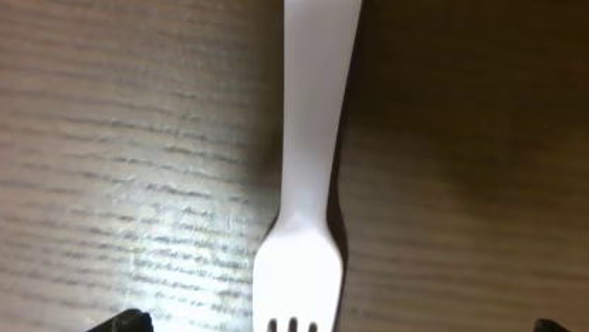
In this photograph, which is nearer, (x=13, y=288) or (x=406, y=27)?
(x=406, y=27)

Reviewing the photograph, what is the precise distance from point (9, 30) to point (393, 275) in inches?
4.88

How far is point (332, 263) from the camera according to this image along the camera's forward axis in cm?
13.1

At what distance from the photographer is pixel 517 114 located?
0.394 feet

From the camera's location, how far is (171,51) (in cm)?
12.5

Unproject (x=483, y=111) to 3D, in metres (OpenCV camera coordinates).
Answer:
(0.051, -0.015, 0.121)

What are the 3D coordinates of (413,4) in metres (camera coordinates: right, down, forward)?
(0.030, -0.041, 0.116)

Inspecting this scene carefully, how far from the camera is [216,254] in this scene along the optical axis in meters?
0.139

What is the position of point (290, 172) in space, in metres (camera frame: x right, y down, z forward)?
(-0.001, 0.002, 0.124)

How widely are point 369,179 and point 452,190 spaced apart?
0.078ft

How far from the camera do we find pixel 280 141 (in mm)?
128

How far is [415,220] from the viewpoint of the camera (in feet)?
0.428

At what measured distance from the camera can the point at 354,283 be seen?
0.137m

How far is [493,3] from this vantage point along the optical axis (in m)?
0.114

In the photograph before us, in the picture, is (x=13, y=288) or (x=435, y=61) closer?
(x=435, y=61)

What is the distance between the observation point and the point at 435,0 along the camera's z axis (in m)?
0.115

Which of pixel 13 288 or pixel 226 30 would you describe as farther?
pixel 13 288

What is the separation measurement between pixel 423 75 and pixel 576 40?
1.59 inches

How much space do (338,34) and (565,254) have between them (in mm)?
92

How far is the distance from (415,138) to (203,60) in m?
0.060

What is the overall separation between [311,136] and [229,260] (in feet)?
0.153
